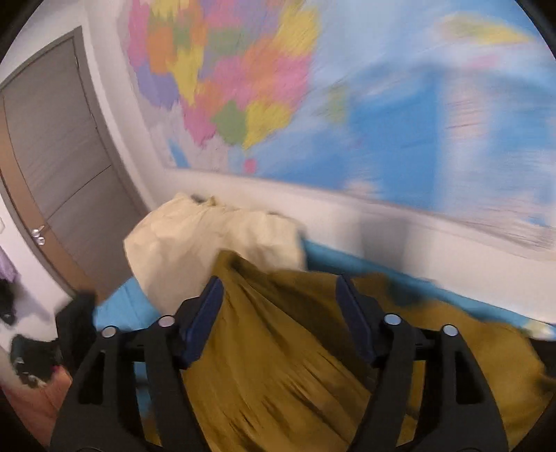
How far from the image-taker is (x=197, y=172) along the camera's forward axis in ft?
1.489

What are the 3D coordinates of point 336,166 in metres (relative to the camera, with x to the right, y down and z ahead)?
(0.064, -0.066, 0.219)

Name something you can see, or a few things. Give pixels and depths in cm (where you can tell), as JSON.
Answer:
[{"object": "cream pillow", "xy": [208, 243], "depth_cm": 36.3}, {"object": "wall map", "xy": [312, 87], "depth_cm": 17.3}, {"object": "grey door", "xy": [58, 156]}, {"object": "blue bedsheet", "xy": [347, 261], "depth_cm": 29.7}, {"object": "jacket", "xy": [278, 364]}]

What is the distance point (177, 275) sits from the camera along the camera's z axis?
0.326 meters

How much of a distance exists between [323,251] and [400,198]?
157 mm

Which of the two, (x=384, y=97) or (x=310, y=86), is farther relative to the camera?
(x=310, y=86)

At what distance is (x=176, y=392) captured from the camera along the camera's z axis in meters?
0.043

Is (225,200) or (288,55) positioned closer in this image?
(288,55)

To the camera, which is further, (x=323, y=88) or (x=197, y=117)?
(x=197, y=117)

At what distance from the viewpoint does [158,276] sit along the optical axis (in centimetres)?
32.9

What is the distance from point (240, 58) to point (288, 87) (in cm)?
7.8

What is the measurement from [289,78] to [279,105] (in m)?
0.036

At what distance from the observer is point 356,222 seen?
25.2 cm

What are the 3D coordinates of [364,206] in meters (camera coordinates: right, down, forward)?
(0.098, -0.024, 0.227)

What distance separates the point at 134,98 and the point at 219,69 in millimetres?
481

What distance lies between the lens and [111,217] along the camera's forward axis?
1141 mm

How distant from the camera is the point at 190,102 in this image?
0.308m

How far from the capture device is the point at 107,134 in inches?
37.20
